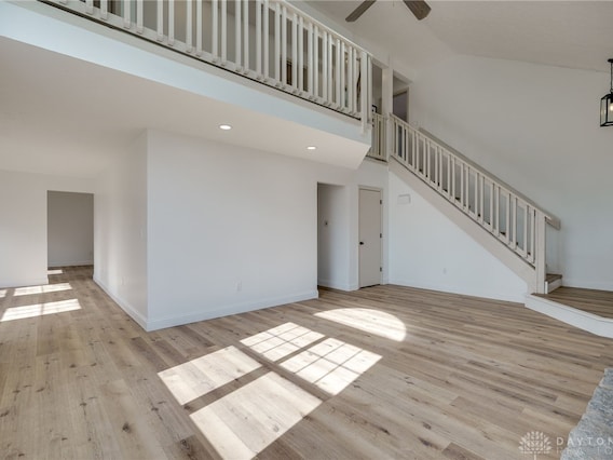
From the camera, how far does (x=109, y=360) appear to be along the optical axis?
2.78 m

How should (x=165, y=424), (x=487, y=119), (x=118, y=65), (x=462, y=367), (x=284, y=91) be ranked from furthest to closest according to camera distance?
(x=487, y=119) > (x=284, y=91) > (x=462, y=367) > (x=118, y=65) > (x=165, y=424)

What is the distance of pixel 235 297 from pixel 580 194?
5.98m

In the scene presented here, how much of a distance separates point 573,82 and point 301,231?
210 inches

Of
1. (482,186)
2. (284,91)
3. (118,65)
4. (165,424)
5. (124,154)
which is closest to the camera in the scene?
(165,424)

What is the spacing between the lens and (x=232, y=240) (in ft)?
14.0

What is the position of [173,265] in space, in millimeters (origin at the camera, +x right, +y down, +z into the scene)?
(-1641, 429, 3714)

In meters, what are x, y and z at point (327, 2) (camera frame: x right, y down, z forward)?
(0.36, -4.05, 5.52)

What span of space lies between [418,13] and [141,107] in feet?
11.4

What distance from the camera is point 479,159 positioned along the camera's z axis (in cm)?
659

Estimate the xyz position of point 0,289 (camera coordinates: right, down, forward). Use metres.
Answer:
(-5.86, 1.14, 5.64)

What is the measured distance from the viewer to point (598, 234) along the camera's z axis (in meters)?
5.31

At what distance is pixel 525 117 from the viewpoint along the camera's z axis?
604 centimetres

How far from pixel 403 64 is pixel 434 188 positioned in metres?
3.34

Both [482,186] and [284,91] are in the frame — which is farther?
[482,186]

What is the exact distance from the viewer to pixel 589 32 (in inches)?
165

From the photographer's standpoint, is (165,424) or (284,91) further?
(284,91)

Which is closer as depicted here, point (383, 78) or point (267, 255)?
point (267, 255)

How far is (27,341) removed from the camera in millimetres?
3161

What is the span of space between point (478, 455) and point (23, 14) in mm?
3753

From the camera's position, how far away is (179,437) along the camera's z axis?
1.77m

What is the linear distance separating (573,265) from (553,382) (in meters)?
4.07

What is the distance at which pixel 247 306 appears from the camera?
14.5 ft
